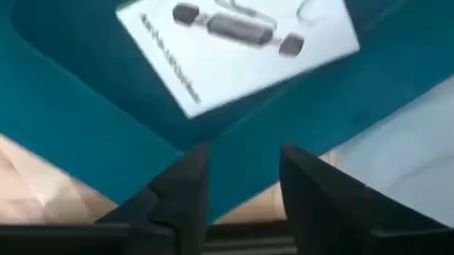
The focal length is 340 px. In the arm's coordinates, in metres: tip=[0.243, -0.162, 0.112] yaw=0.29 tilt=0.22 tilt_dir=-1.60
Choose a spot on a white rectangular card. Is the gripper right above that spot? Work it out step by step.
White rectangular card: pixel (237, 8)
Going straight down, the gripper lands at: (244, 34)
Gap right in the picture ≈ -0.005 m
Gap up in the picture ≈ 0.016 m
Picture right, in the arm's axes = (cos(yaw), sin(yaw)) = (cos(0.29), sin(0.29)) = (0.958, 0.286)
Picture up, in the arm's axes = (-sin(yaw), cos(yaw)) = (-0.286, 0.958)
Move = gap right · picture right + gap up · picture up = -0.005 · (0.958, 0.286) + 0.016 · (-0.286, 0.958) = (-0.009, 0.014) m
New position = tip + move = (0.243, -0.162) + (-0.009, 0.014) = (0.234, -0.148) m
Distance to move = √((-0.009)² + 0.014²) = 0.017 m
Lined up (within 0.02 m)? 0.017 < 0.02, so yes
